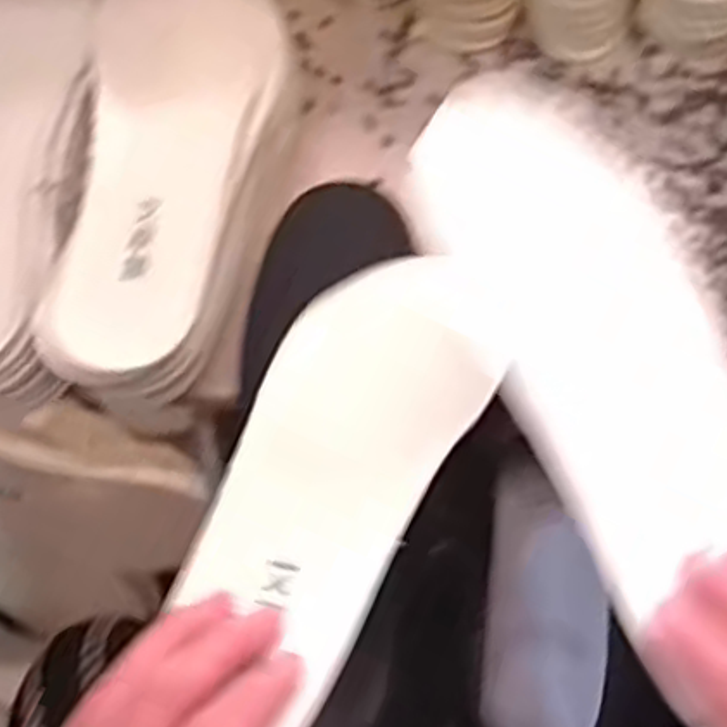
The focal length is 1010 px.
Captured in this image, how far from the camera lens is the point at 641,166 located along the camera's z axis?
53.9cm

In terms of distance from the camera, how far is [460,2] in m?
0.57

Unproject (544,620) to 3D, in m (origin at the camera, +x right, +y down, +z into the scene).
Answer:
(0.082, 0.114, 0.453)

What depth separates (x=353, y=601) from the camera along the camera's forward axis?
14.32 inches

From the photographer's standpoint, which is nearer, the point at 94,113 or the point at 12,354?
the point at 12,354

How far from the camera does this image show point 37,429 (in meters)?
0.97

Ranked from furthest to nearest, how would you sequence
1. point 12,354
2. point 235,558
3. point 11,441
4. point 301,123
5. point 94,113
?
1. point 11,441
2. point 301,123
3. point 94,113
4. point 12,354
5. point 235,558

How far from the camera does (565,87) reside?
568 mm

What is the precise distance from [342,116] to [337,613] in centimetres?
31.5

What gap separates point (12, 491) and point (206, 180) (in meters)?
0.54

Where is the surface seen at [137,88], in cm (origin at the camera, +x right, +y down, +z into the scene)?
(-11.3, -14.1, 52.4)

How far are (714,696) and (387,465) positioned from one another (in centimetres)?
15.7

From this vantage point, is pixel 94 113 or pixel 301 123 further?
pixel 301 123

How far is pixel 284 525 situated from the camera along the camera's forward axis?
0.39m

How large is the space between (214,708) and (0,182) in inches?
11.58

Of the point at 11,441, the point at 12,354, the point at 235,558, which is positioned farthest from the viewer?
the point at 11,441

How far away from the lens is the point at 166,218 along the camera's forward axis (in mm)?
488

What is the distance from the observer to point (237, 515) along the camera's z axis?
0.39m

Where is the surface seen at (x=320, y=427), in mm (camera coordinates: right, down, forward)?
(-16, 24, 406)

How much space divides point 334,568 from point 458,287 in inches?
4.67

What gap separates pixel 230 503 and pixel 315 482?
32 millimetres

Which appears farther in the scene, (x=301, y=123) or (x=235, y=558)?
(x=301, y=123)

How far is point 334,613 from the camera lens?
362mm
